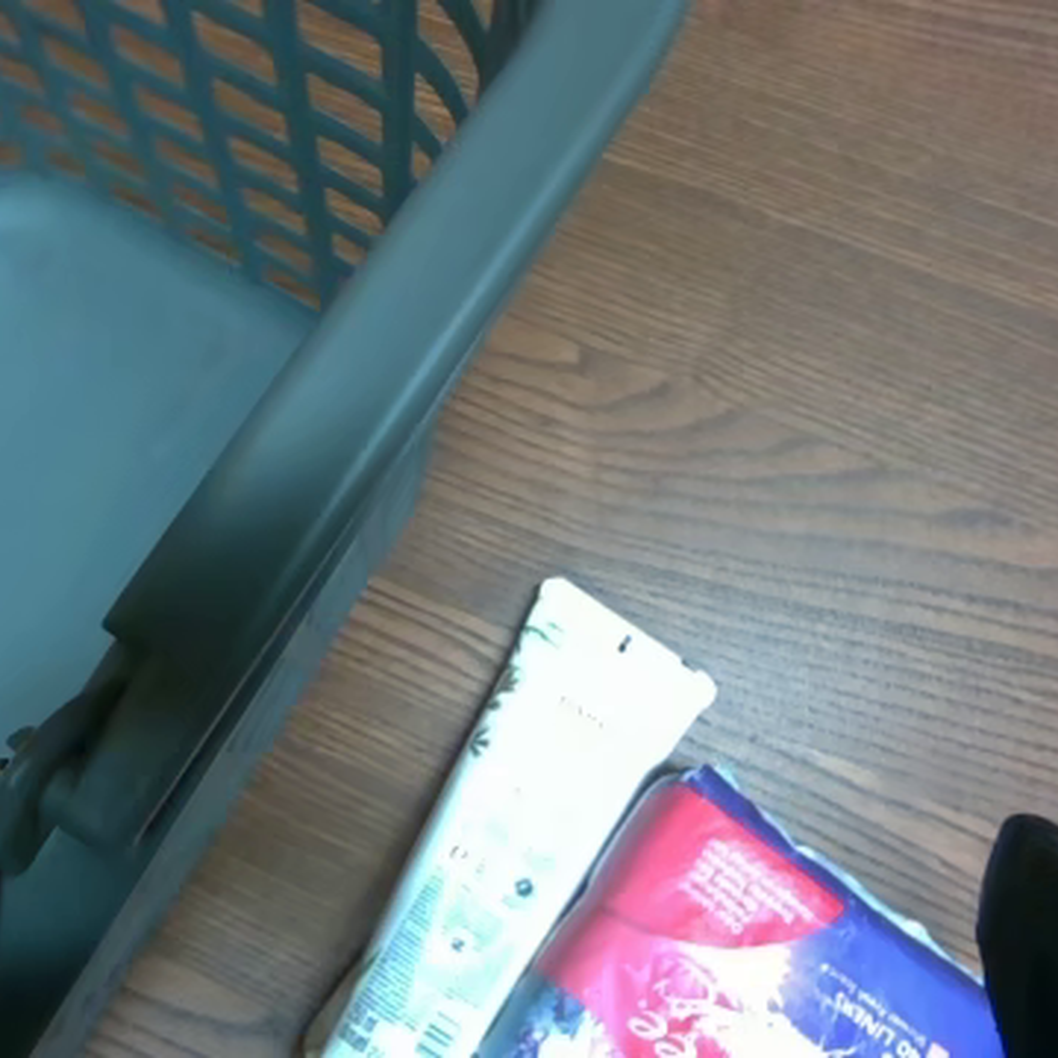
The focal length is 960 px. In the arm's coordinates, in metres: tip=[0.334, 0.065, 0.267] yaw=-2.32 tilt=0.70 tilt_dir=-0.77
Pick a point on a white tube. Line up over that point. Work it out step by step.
White tube: at (506, 839)
Where the gripper would land: (450, 794)
Offset right in the image ≈ 0.020 m
Offset up in the image ≈ -0.014 m
Image right, in the arm's axes = (cos(yaw), sin(yaw)) = (cos(-2.32), sin(-2.32)) = (-0.681, -0.732)
Image up, in the arm's axes = (-sin(yaw), cos(yaw)) = (0.732, -0.681)
Move = offset right × image right + offset up × image up = 0.020 × (-0.681, -0.732) + (-0.014) × (0.732, -0.681) = (-0.024, -0.005) m
Target = tip + move = (0.334, 0.065) + (-0.024, -0.005) = (0.310, 0.060) m
Length of the move = √((-0.024)² + (-0.005)²) = 0.025 m
Already lined up (within 0.02 m)? 0.025 ≥ 0.02, so no
